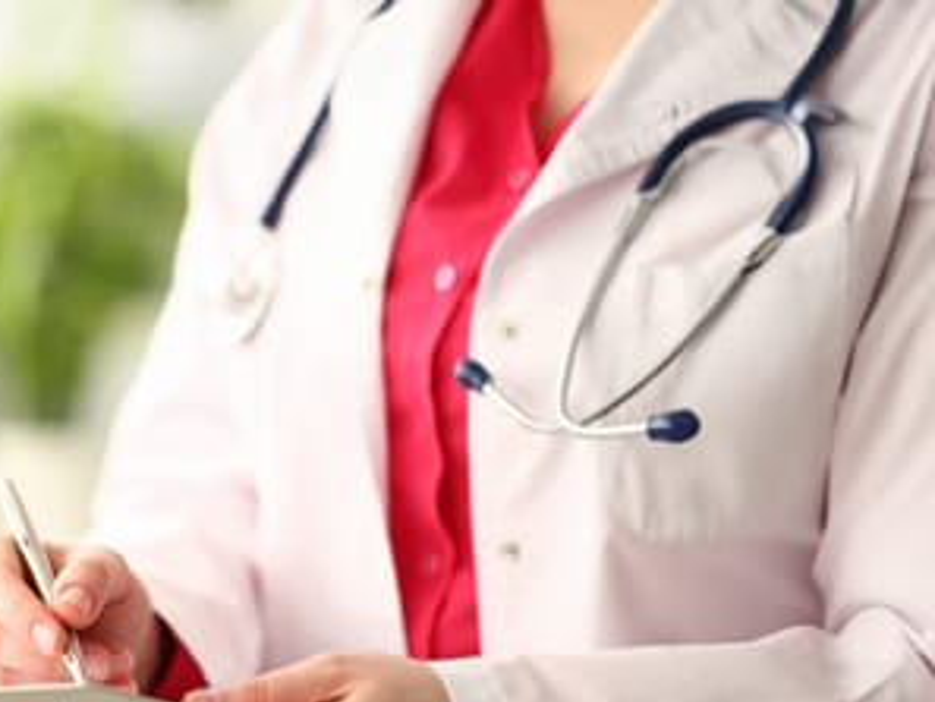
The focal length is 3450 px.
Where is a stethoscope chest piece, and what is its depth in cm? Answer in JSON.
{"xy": [253, 284], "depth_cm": 174.2}
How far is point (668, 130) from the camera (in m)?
1.61
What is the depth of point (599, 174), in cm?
162.0
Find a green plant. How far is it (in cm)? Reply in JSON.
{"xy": [23, 218], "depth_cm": 352.6}
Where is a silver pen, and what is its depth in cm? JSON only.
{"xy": [39, 571], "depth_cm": 163.6}
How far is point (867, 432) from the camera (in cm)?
154.9
